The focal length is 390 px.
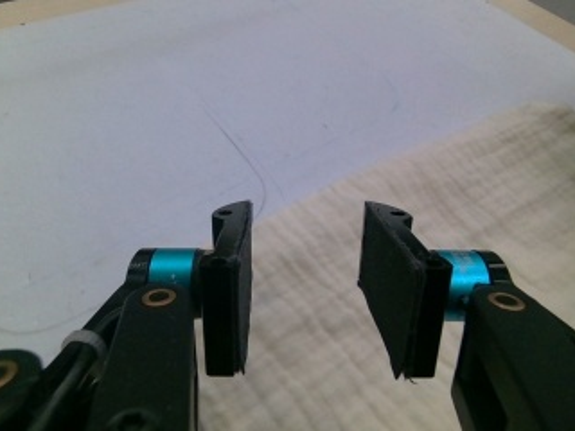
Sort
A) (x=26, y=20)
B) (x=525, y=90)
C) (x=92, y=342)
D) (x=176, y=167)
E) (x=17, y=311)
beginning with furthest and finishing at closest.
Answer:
(x=525, y=90)
(x=26, y=20)
(x=176, y=167)
(x=17, y=311)
(x=92, y=342)

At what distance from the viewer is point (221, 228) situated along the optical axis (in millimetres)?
89

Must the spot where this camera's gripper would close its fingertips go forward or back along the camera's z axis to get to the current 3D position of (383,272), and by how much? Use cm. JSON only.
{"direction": "back", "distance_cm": 2.2}

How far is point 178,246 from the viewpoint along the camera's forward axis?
186 mm

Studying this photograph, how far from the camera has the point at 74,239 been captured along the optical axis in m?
0.180

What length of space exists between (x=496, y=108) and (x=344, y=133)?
0.422 feet

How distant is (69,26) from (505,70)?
13.45 inches

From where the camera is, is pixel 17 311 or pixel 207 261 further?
pixel 17 311

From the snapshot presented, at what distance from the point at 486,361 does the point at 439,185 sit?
18.7 cm

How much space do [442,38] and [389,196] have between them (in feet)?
0.653

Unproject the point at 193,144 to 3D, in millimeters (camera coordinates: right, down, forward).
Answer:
(-55, -42, 226)

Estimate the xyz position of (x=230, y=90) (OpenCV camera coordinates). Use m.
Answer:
(-0.038, -0.083, 0.259)

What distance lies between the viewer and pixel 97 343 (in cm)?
6.4

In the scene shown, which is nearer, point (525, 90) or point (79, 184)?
point (79, 184)

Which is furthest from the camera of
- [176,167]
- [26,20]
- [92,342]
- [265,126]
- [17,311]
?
[26,20]

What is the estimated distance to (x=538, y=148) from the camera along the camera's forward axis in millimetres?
273

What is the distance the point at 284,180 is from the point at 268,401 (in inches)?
4.53

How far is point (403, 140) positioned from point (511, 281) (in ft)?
0.613

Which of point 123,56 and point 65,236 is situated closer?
point 65,236

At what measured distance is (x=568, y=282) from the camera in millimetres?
211

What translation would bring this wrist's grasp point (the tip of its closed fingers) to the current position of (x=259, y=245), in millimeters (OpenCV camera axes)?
(-18, 7, 80)

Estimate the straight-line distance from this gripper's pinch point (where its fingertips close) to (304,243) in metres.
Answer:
0.085

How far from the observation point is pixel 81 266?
0.172m

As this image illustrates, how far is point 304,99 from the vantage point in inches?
10.41

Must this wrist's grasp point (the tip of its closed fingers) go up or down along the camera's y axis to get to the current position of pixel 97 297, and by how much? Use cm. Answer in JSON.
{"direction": "down", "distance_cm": 2.8}

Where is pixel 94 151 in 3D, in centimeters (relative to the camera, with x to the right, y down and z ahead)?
(-10.7, -3.5, 21.1)

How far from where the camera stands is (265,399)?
0.154m
